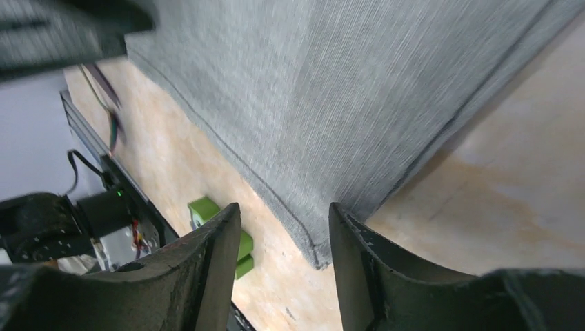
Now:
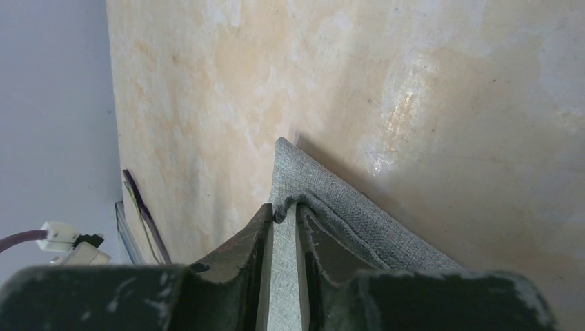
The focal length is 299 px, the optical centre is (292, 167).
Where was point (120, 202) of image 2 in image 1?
[65, 92]
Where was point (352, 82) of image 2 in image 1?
out of view
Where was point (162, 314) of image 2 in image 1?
on the gripper
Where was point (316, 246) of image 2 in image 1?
on the gripper
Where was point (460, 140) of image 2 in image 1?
out of view
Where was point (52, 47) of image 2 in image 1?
out of view
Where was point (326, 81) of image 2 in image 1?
out of view
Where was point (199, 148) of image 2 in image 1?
out of view
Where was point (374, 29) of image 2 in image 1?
out of view
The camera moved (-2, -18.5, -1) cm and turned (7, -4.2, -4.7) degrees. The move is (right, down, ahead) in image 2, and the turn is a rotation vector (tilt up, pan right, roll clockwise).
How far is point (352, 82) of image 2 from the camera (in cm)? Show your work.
Match in image 1: out of view, so can't triangulate
Depth: about 12.3 cm
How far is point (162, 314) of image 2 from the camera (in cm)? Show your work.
Match in image 1: it moves with the camera, so can't triangulate
Depth: about 3.0 cm
